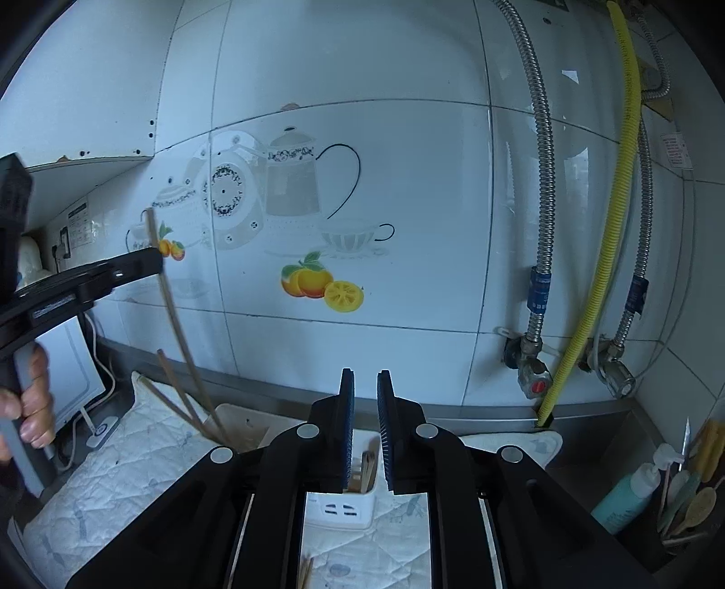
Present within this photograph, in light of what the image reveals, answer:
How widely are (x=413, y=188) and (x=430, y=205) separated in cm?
2.5

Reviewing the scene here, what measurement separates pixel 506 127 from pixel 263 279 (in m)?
0.327

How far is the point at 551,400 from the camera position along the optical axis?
291mm

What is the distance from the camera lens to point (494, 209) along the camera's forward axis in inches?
9.74

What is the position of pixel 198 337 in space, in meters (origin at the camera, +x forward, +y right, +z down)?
(0.390, -0.260, 0.046)

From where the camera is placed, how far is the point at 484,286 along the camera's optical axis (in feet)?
0.913

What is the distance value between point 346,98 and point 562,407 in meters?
0.472

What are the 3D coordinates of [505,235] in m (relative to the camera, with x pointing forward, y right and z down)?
(0.254, 0.149, -0.075)

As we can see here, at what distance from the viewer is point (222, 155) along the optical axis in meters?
0.277

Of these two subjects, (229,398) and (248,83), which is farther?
(229,398)

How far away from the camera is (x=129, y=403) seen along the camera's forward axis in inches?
17.69

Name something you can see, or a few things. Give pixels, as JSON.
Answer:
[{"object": "teal bottle", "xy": [628, 496]}, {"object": "quilted white cloth", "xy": [136, 476]}, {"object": "yellow hose", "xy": [612, 227]}]

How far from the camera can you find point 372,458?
25.7 centimetres

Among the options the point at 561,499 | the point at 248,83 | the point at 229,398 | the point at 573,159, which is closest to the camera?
the point at 561,499

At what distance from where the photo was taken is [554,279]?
0.256 metres

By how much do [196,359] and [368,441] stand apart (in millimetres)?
325

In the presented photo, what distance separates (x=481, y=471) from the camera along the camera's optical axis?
62mm

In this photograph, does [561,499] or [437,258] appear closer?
[561,499]
